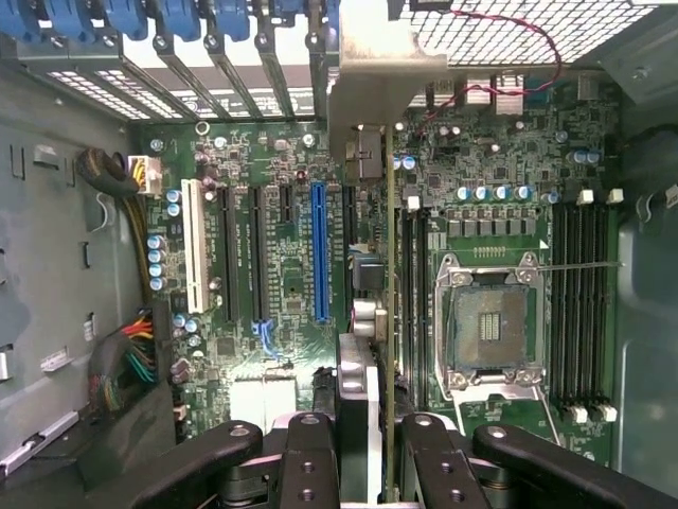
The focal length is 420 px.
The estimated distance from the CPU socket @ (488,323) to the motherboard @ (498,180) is 10 centimeters.
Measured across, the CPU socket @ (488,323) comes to 8 centimeters.
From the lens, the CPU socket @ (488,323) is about 29 centimeters away.
